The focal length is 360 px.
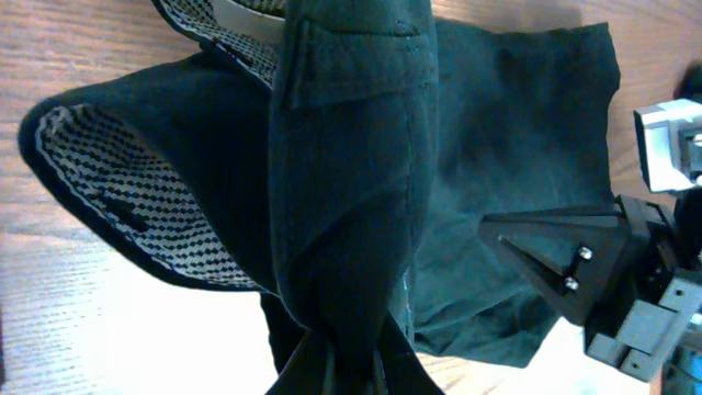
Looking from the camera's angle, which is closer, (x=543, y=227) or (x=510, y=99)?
(x=543, y=227)

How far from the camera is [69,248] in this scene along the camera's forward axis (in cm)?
20.5

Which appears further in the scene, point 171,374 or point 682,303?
point 171,374

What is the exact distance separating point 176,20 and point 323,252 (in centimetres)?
19.1

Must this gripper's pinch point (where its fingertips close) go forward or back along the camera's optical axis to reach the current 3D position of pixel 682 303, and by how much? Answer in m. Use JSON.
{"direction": "forward", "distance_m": 0.064}

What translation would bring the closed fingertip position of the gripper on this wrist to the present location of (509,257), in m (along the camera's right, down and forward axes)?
(0.102, 0.004, 0.134)

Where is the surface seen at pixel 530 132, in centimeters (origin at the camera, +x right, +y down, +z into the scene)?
(17.8, -6.6, 35.7)

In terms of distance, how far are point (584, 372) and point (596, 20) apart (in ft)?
1.382

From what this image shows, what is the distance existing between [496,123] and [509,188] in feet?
0.209

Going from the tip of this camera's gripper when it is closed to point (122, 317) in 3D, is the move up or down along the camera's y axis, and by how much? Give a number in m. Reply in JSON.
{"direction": "down", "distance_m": 0.041}

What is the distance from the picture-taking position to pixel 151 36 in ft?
0.690

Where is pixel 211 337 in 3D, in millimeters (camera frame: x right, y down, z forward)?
(-98, 96, 245)

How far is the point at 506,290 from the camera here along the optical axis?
1.123 ft

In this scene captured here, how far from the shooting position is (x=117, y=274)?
0.217 meters

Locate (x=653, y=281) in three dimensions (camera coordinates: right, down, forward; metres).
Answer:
(0.146, 0.041, 0.172)

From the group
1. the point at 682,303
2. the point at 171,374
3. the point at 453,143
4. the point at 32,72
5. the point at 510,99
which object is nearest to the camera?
the point at 682,303

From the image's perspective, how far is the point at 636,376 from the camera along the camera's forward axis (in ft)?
0.567

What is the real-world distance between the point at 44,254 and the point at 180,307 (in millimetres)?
81

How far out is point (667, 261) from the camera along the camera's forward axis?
6.60 inches

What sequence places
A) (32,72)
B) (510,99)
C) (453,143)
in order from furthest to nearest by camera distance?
1. (510,99)
2. (453,143)
3. (32,72)

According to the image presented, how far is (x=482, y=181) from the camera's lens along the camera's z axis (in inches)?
12.86

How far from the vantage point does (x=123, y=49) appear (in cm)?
20.5

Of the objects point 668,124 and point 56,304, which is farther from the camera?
point 56,304

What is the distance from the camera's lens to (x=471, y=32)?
1.014 ft

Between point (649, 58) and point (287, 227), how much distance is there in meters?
0.545

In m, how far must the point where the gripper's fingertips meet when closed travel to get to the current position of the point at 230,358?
0.197

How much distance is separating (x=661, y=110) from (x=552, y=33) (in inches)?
9.01
